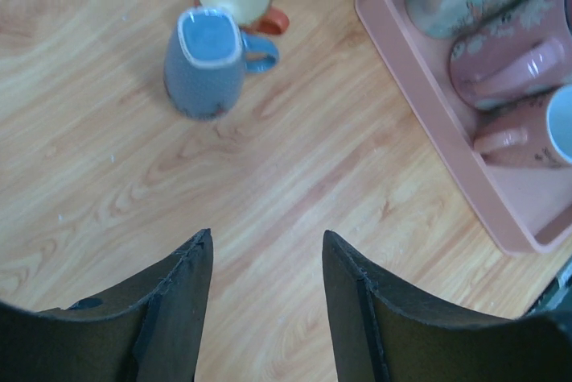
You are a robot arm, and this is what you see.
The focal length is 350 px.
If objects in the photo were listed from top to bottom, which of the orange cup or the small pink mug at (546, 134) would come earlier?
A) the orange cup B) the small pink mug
A) the orange cup
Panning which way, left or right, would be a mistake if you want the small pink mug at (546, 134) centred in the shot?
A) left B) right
A) left
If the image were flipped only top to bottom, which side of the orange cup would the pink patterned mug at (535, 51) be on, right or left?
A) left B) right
B) right
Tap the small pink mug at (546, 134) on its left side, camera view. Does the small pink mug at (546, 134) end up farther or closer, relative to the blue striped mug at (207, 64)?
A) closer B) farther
B) farther
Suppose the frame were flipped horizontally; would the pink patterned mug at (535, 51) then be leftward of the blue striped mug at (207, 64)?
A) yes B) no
A) yes
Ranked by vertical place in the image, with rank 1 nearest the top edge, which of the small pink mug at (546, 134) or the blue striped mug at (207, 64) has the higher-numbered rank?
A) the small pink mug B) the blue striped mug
A) the small pink mug
